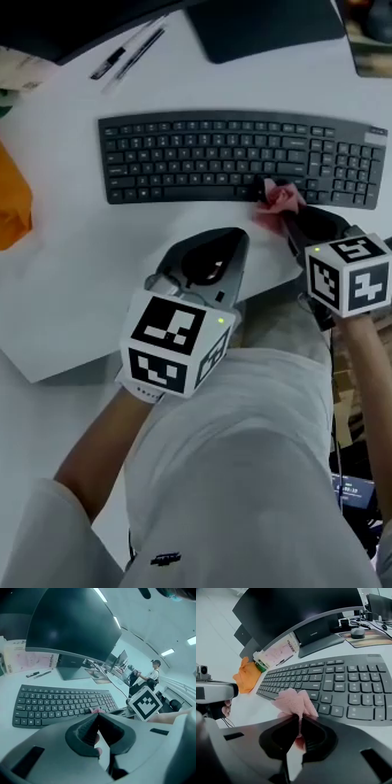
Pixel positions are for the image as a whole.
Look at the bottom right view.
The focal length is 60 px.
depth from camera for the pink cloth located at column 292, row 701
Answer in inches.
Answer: Depth: 4.2 in.
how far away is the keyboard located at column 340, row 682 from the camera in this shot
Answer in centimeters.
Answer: Roughly 8.7 cm.
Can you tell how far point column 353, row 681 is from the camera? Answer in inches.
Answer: Maybe 2.9 in.
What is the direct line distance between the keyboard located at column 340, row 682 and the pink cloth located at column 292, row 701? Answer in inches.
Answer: Roughly 3.4 in.
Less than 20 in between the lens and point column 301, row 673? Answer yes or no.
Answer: yes
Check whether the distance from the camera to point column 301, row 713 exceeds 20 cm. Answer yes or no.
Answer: no
